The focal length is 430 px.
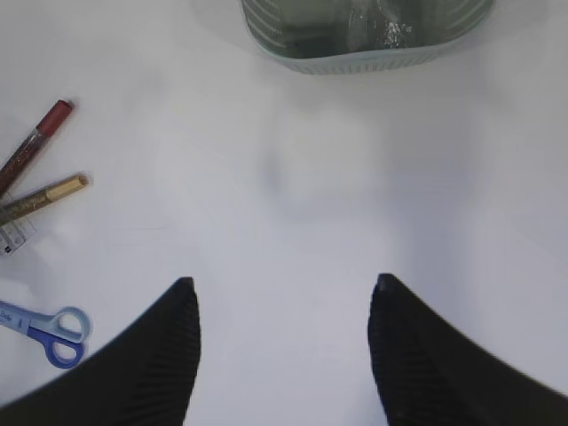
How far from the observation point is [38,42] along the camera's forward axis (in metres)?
0.385

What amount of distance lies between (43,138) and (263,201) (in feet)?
0.655

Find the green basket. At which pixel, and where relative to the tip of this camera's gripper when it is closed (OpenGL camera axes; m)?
[363, 31], offset (0.061, 0.153, -0.217)

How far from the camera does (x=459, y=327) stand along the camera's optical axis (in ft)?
1.104

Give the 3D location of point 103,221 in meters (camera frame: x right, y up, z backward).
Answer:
(-0.159, -0.022, -0.381)

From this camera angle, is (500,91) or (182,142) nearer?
(500,91)

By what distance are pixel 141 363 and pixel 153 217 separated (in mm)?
310

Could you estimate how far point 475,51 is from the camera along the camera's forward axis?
0.326 metres

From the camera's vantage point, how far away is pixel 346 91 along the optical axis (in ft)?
1.126

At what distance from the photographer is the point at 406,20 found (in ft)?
1.081

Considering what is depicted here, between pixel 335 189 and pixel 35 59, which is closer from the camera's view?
pixel 335 189

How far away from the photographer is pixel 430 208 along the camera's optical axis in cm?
33.6

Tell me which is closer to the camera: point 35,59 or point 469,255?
point 469,255

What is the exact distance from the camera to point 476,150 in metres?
0.329

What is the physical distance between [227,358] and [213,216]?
4.70 inches

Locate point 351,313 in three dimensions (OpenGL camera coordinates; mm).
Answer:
(53, -94, -349)

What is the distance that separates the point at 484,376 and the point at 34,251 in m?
0.412

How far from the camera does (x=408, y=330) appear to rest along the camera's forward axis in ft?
0.296
